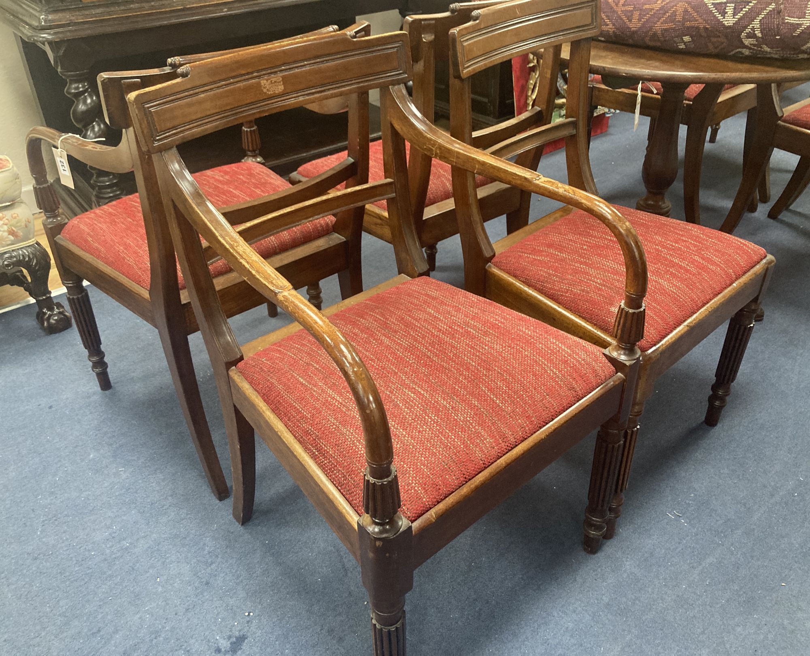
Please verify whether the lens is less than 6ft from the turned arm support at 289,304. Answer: Yes
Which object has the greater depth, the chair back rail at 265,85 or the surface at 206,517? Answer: The surface at 206,517
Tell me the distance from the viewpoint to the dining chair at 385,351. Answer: Approximately 4.6ft
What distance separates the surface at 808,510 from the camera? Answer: Approximately 5.6ft
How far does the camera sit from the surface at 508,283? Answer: Approximately 5.4ft
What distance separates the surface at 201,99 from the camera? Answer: Approximately 4.3ft
